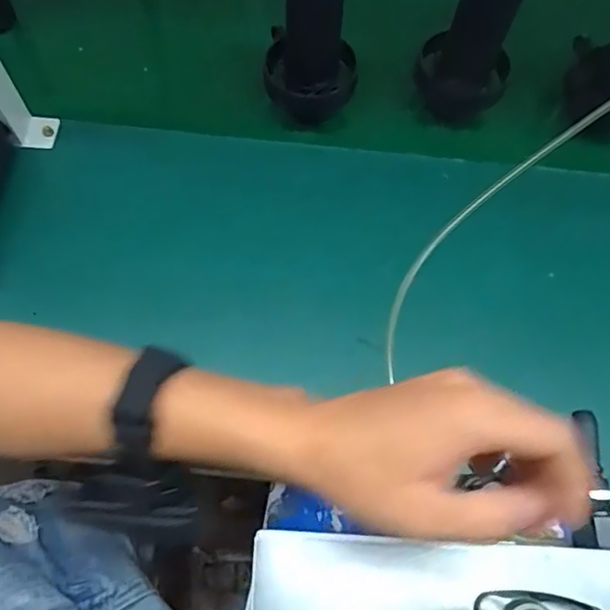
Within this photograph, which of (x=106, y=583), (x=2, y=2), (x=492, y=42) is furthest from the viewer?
(x=2, y=2)

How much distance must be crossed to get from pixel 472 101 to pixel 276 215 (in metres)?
0.24

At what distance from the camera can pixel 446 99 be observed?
60.0 centimetres

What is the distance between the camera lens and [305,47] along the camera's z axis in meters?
0.57

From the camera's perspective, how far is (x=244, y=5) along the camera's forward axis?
0.72 metres

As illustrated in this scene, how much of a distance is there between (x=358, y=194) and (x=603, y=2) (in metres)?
0.38

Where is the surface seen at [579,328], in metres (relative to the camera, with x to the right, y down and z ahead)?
(0.273, 0.023, 0.554)

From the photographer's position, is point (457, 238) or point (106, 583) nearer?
point (106, 583)

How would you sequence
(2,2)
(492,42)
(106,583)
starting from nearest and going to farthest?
(106,583) → (492,42) → (2,2)

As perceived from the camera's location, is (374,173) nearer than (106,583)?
No

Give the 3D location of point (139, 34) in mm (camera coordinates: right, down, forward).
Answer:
(-214, -349, 699)

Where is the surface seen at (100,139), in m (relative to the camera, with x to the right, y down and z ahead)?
(-0.217, -0.176, 0.574)

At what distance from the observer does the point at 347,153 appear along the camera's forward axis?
0.60m

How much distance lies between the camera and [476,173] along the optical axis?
58.6 cm

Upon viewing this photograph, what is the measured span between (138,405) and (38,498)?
31.0cm

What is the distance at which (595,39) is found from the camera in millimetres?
648

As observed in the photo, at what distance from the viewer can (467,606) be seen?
309 millimetres

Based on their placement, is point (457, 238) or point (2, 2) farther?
point (2, 2)

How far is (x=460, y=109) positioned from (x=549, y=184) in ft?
0.41

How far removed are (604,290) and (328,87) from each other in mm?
348

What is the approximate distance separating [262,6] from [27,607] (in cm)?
71.5

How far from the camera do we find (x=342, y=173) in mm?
600

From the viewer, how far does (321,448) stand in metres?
0.25
